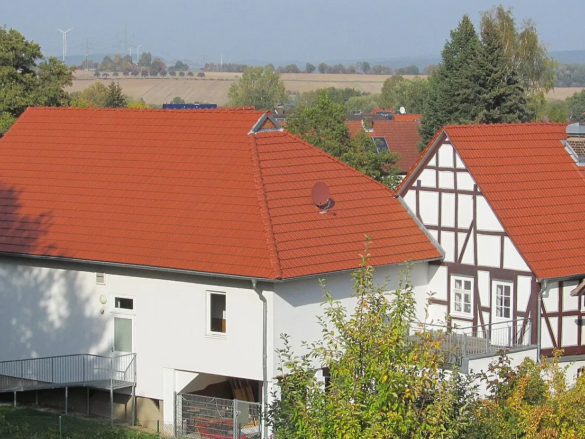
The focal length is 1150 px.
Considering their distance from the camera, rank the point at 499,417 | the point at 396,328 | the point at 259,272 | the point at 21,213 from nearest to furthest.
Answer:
the point at 396,328
the point at 499,417
the point at 259,272
the point at 21,213

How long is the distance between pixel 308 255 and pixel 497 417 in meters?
12.8

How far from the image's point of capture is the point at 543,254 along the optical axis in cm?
3145

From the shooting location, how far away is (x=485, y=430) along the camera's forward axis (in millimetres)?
14907

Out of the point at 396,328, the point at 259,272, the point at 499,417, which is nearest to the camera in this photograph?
the point at 396,328

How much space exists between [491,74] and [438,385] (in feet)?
166

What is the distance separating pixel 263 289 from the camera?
1095 inches

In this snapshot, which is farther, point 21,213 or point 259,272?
point 21,213

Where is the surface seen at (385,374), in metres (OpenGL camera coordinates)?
(1.05, -1.74, -12.86)

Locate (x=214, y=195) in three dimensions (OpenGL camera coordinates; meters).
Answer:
(-2.09, 0.64, -30.65)

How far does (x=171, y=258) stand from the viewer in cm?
2899

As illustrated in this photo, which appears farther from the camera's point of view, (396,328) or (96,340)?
(96,340)

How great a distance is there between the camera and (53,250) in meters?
30.6

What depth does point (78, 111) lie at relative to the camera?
119 ft

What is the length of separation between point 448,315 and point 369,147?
61.1 ft

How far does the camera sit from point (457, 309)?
107 feet

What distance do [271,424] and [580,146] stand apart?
2334cm

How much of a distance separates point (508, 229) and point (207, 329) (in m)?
8.91

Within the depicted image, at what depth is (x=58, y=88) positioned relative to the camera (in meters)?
56.4

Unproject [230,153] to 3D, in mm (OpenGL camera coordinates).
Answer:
(-1727, 1843, -31853)

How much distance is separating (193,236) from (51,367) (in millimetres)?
5210

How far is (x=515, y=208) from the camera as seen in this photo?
32318 mm

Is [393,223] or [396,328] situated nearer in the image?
[396,328]
